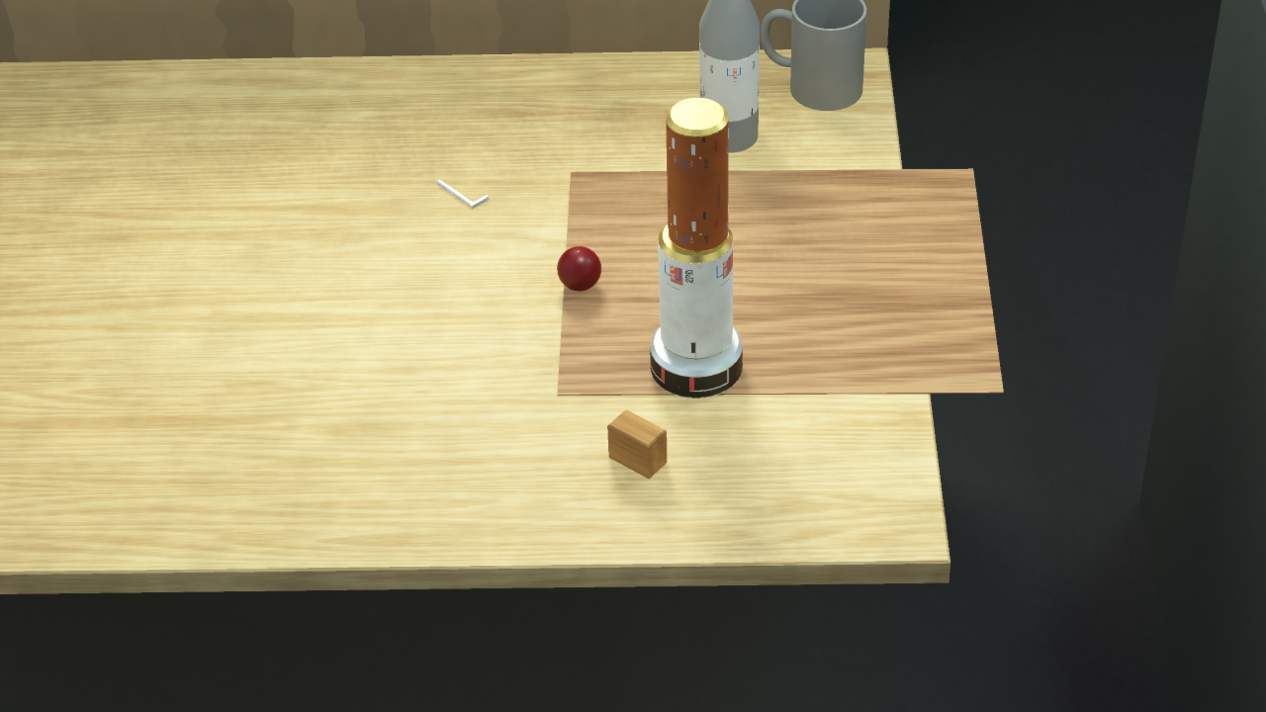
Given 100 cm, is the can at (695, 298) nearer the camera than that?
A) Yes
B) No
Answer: B)
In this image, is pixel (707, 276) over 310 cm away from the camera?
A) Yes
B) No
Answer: B)
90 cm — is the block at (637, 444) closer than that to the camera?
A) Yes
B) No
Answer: B)
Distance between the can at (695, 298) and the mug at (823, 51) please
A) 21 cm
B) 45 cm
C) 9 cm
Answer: B)
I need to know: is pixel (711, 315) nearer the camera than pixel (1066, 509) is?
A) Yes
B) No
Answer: A)
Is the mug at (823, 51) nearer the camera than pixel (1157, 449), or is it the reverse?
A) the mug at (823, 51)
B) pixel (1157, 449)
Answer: A)
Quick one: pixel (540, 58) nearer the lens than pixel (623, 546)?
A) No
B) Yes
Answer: A)
